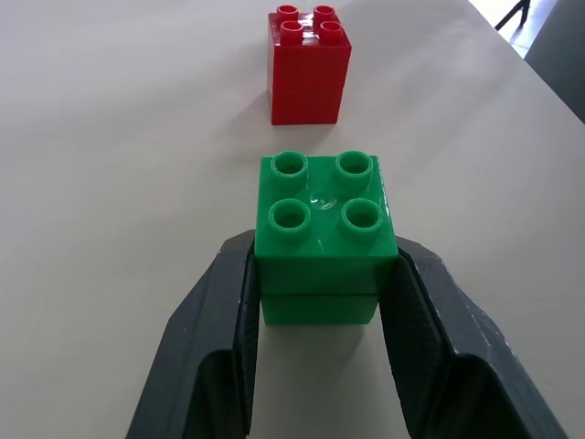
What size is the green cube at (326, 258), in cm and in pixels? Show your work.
Actual size: about 4.4 cm
Endpoints: (326, 156), (326, 324)
Size in pixels = 324 - 156 = 168 px
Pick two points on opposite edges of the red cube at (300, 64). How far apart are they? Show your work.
Actual size: about 3.2 cm
Endpoints: (269, 64), (348, 64)
Size in pixels = 348 - 269 = 79 px
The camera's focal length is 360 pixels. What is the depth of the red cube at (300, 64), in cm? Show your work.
Distance from the camera = focal length * actual size / size in pixels = 360 * 3.2 / 79 = 14.6 cm
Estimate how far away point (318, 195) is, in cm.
8.4
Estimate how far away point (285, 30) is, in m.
0.14
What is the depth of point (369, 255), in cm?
7.3
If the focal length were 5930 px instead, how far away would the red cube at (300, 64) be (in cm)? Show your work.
Distance from the camera = focal length * actual size / size in pixels = 5930 * 3.2 / 79 = 240.2 cm
